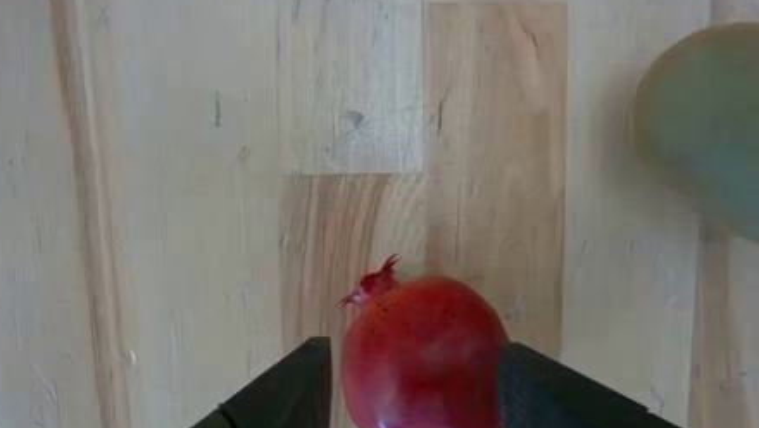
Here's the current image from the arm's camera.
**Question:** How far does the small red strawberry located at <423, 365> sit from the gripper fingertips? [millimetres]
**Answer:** I estimate 21 mm.

